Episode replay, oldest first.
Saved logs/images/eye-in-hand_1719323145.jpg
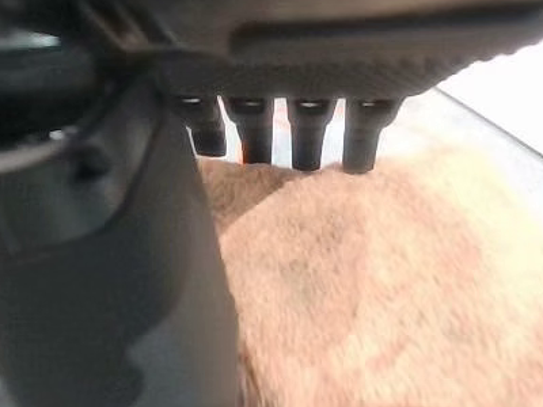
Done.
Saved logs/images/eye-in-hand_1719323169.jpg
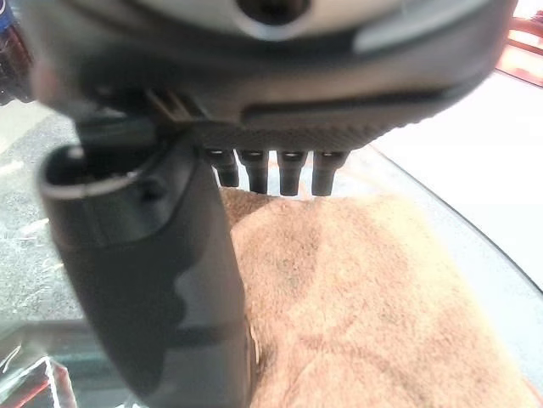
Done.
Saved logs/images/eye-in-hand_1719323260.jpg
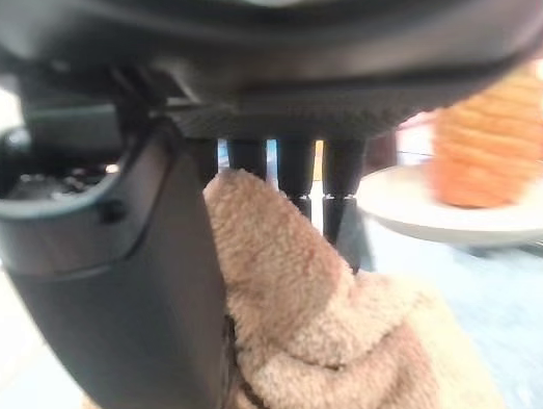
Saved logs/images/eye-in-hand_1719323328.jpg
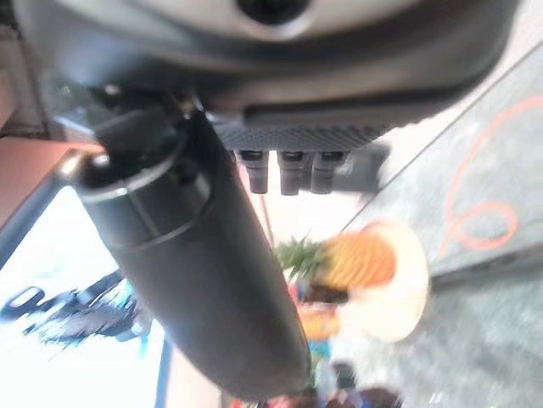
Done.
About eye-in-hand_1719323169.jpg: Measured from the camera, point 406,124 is 0.067 m away.
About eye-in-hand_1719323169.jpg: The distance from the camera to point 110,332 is 0.069 m.
